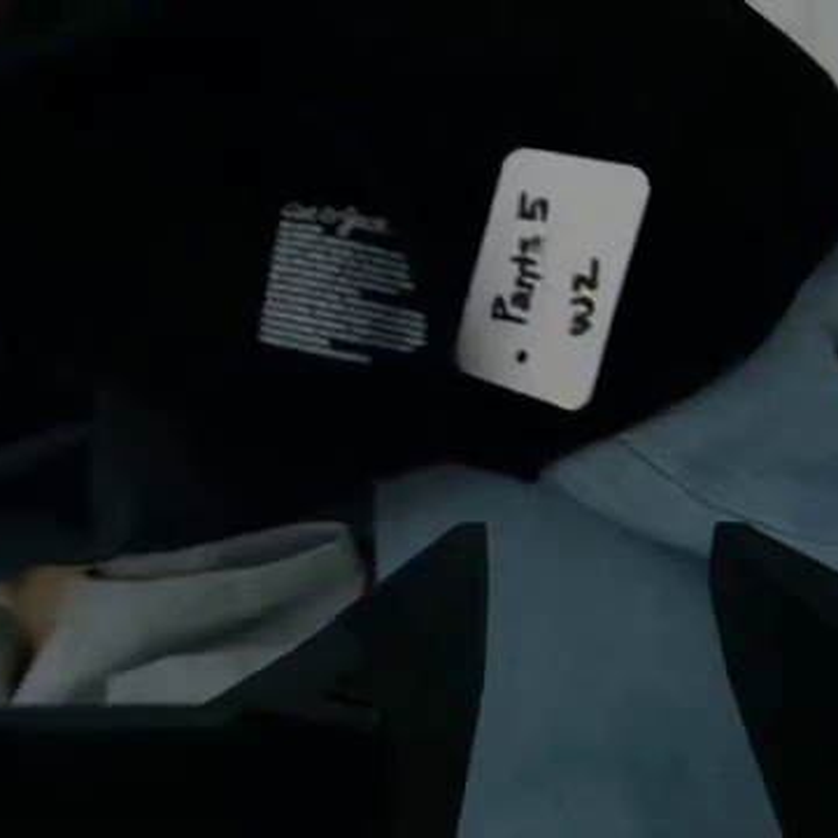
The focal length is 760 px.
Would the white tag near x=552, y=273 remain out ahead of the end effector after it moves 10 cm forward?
No.

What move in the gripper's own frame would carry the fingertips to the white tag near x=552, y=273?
Left: 0.5 cm; up: 3.0 cm; forward: 6.4 cm.

